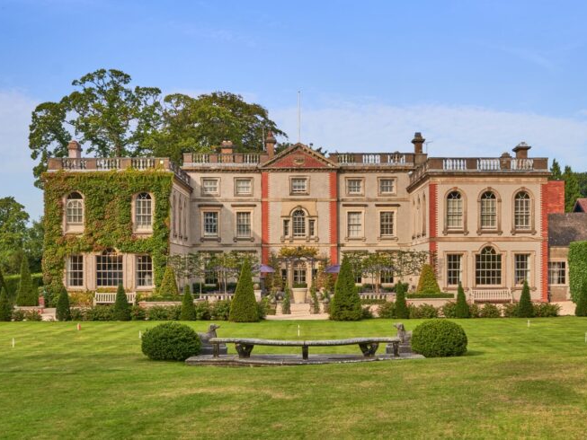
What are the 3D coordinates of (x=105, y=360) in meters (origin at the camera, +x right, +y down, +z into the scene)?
(-5.09, 3.81, 17.83)

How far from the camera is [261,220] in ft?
156

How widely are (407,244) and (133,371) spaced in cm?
3436

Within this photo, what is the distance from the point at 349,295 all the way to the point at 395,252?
1651 centimetres

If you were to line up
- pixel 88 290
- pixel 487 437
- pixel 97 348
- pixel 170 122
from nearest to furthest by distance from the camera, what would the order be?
1. pixel 487 437
2. pixel 97 348
3. pixel 88 290
4. pixel 170 122

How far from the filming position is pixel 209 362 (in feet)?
53.9

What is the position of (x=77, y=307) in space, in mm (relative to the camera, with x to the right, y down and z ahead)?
(-11412, 4637, 34856)

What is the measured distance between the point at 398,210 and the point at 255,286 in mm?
11795

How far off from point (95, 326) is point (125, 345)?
7.77 meters

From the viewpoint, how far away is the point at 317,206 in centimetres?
4767

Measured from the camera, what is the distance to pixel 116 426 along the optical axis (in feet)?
33.1

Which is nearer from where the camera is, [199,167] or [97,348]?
[97,348]

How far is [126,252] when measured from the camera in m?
38.6

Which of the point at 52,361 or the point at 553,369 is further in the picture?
the point at 52,361

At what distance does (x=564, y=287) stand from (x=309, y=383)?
3436 cm

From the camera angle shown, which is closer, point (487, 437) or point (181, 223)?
point (487, 437)

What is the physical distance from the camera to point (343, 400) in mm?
11208

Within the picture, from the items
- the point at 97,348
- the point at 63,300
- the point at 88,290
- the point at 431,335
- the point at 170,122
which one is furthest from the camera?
the point at 170,122

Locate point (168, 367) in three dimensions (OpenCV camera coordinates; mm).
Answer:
(-3016, 3570, 15873)

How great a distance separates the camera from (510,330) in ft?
82.6

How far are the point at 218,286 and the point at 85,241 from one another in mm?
11341

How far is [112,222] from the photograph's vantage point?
38.5 metres

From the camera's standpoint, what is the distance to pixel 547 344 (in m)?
20.7
